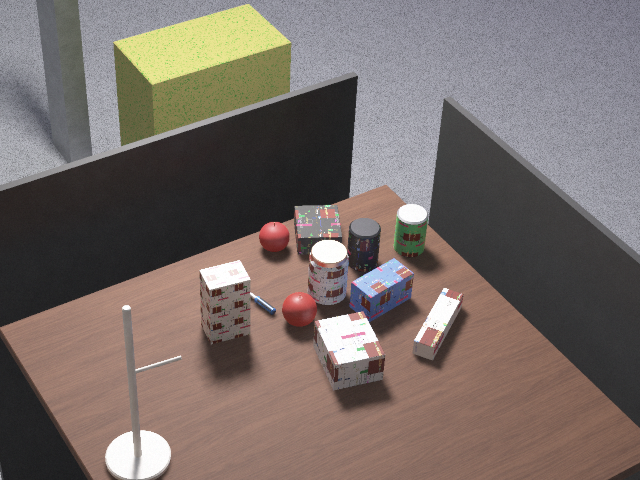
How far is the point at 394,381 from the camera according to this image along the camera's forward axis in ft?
9.07

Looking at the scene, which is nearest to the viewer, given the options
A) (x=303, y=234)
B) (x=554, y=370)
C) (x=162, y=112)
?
(x=554, y=370)

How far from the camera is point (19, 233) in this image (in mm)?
2940

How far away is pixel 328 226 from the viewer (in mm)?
3062

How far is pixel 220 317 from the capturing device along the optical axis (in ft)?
9.13

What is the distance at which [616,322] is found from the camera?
2.92m

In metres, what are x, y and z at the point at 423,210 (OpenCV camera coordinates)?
(0.243, -0.069, 3.031)

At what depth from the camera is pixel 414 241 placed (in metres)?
3.03

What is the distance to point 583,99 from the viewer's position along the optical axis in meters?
5.25

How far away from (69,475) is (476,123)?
147.2 cm

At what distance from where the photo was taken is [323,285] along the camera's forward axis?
2.89 meters

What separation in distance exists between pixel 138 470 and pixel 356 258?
759 millimetres

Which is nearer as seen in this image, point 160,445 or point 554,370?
point 160,445

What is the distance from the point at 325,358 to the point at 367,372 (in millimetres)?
95

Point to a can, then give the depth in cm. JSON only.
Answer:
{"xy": [410, 230], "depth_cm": 301.0}

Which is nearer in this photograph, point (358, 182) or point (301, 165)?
point (301, 165)

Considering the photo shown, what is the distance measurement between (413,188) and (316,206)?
1.69 m

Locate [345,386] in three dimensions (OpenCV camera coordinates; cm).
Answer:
(5.4, 31.1, 274.0)
